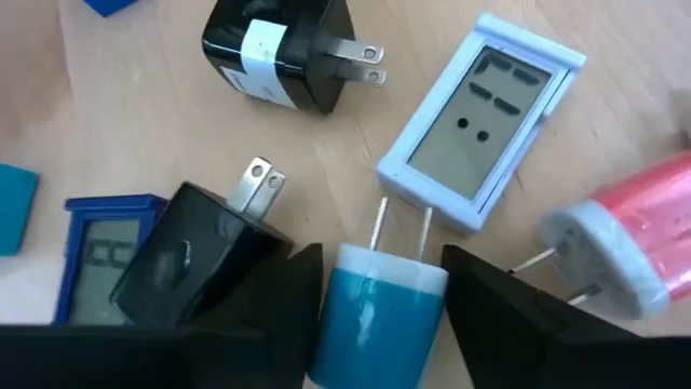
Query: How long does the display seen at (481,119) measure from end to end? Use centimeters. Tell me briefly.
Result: About 4.5 centimeters.
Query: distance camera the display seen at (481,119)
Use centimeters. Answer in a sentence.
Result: It's 10.4 centimeters away.
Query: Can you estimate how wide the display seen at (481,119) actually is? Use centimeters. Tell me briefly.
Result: 2.2 centimeters, roughly.
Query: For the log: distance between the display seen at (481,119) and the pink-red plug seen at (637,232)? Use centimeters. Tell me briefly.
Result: approx 4.9 centimeters
